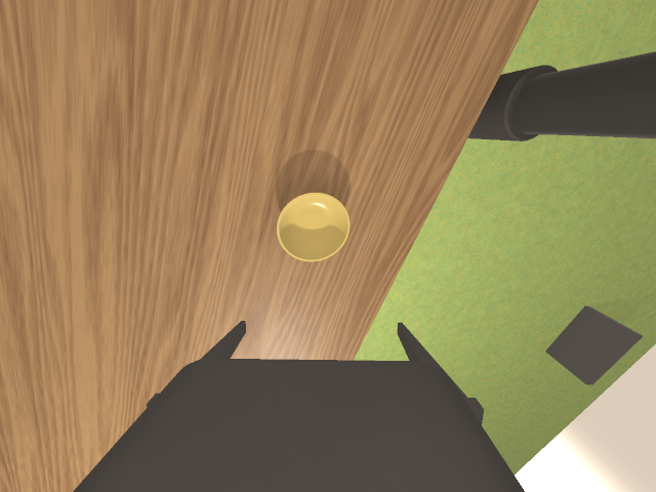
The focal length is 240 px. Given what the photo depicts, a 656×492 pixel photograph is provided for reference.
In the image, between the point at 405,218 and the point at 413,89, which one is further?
the point at 405,218

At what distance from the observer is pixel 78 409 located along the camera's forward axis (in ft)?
1.33

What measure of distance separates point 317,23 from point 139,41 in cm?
17.6

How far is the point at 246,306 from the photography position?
0.39 m

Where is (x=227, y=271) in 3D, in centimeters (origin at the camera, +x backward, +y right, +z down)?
(-35.8, -14.8, 3.7)

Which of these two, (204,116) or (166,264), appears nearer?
(204,116)

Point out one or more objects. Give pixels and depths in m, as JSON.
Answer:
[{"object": "bowl", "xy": [313, 227], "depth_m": 0.353}]

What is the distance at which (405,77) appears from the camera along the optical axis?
0.30 meters

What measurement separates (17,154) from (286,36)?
0.999 ft

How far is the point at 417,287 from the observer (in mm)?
1605

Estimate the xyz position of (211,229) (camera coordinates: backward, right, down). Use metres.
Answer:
(-0.327, -0.156, -0.023)

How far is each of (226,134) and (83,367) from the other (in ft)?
1.37

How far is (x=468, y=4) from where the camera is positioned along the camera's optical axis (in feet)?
0.92

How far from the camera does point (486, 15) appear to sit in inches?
11.39

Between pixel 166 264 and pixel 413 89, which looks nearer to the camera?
pixel 413 89

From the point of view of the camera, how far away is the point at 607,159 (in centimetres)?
148.7

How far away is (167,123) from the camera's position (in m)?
0.27

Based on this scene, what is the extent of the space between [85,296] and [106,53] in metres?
0.29
